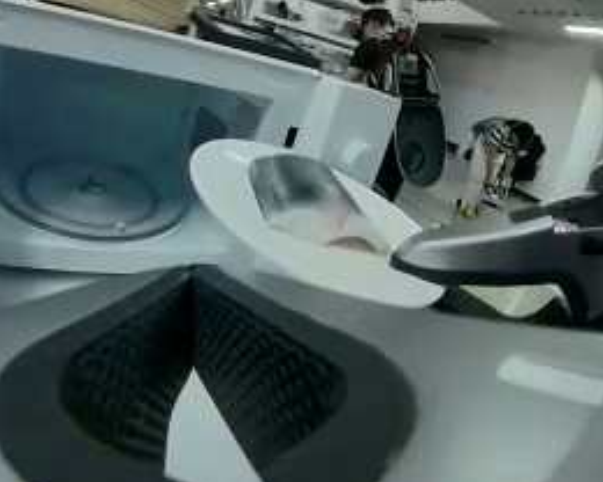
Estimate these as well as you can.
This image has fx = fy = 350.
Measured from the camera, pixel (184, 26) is 33.6 centimeters away.
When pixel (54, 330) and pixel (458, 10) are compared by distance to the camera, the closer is pixel (54, 330).
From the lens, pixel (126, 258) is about 32.5 centimeters away.
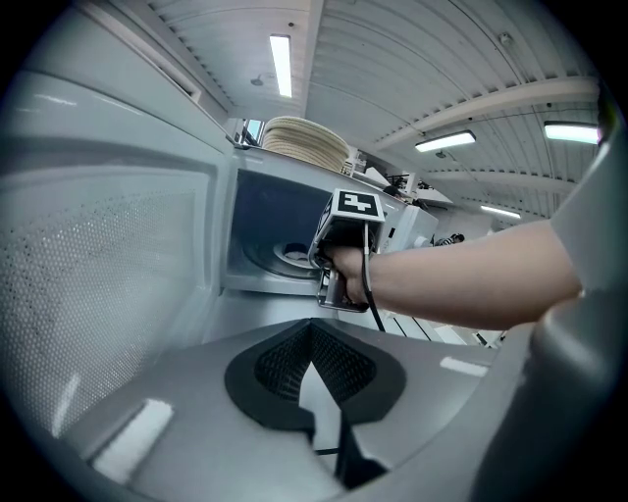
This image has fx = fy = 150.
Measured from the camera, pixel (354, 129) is 275.8 centimeters away.
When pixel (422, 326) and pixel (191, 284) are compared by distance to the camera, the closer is pixel (191, 284).
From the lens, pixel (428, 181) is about 371.4 centimeters away.
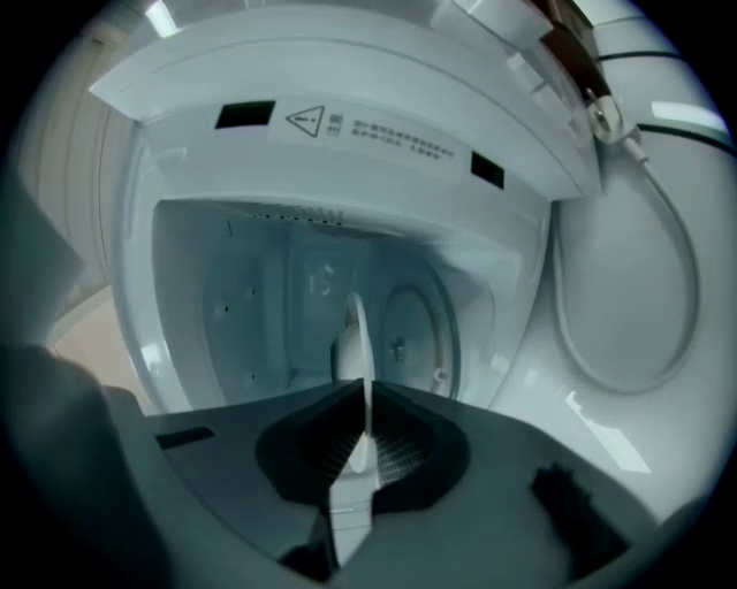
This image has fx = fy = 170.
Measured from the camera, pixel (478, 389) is 10.2 centimeters away.
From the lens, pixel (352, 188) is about 5.3 centimeters away.
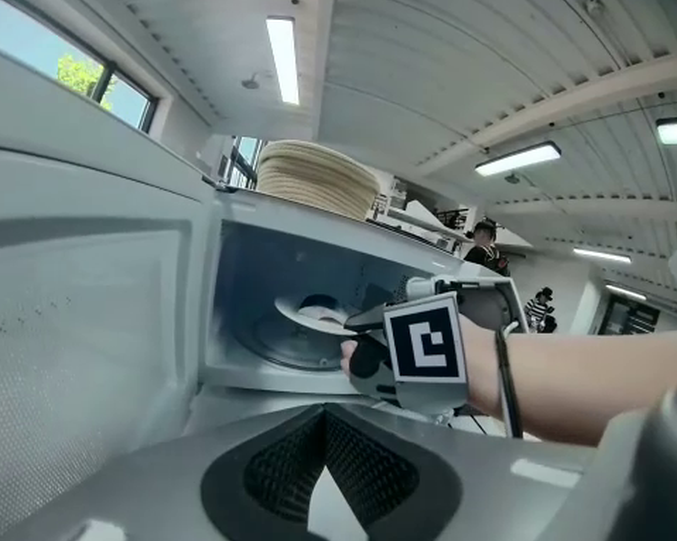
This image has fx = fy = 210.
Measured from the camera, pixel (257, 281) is 44.4 centimeters away.
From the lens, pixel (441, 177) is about 367.1 centimeters away.
